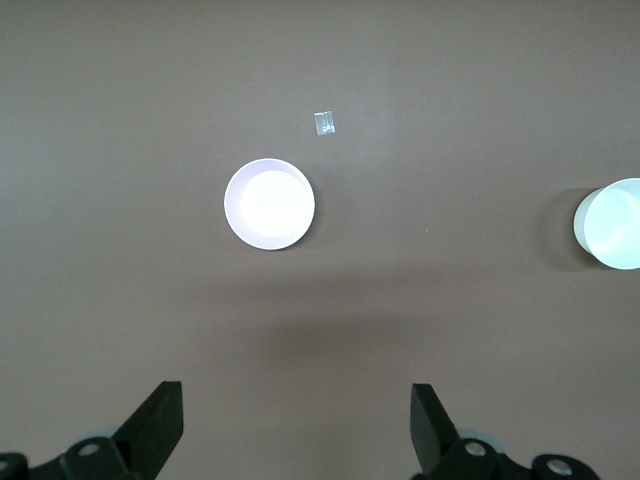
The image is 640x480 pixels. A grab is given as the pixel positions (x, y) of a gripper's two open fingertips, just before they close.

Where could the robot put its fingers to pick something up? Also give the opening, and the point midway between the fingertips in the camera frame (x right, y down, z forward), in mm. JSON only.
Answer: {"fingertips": [[265, 143], [268, 184]], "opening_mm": 57, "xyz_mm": [-77, -110, 535]}

